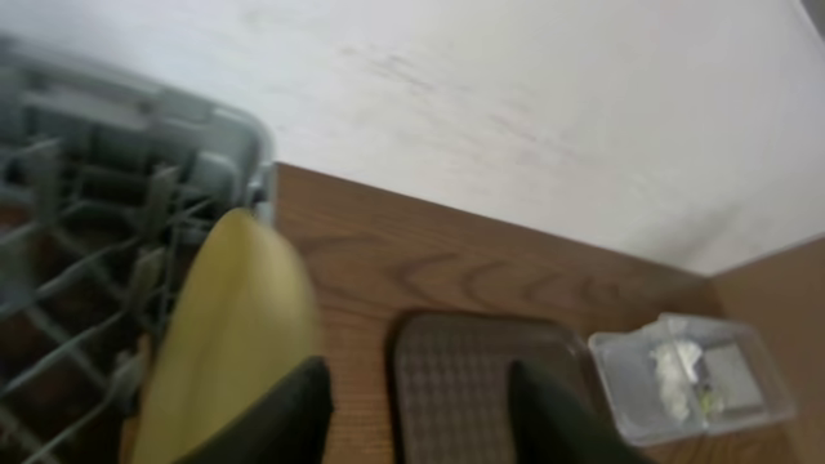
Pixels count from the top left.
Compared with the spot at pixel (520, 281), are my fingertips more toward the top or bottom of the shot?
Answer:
Bottom.
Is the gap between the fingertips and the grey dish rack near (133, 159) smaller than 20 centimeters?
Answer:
No.
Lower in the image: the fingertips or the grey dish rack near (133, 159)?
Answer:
The fingertips.
